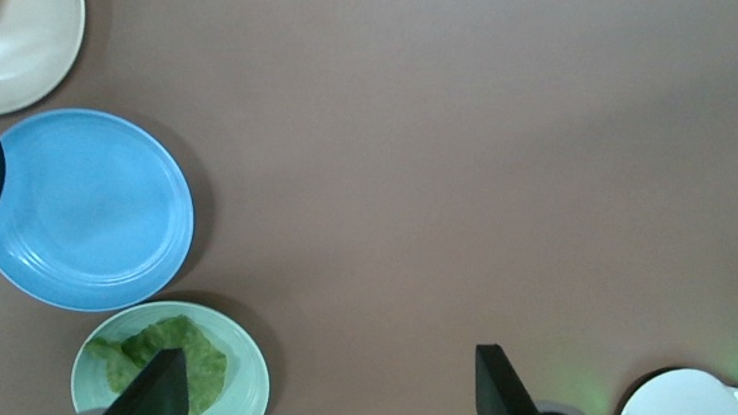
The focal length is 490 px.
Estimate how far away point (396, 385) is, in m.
0.56
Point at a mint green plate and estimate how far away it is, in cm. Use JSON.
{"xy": [241, 401], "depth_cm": 53.2}
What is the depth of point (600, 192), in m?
0.53
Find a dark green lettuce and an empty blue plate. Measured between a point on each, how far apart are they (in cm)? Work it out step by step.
Dark green lettuce: at (206, 368), depth ≈ 51.5 cm
Empty blue plate: at (83, 211), depth ≈ 47.5 cm
Gap across the image ≈ 20.0 cm
Depth gap = 51.5 − 47.5 = 4.0 cm
Total distance = √(gap across the image² + depth gap²) = √(20.0² + 4.0²) = 20.4 cm
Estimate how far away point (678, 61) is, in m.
0.50
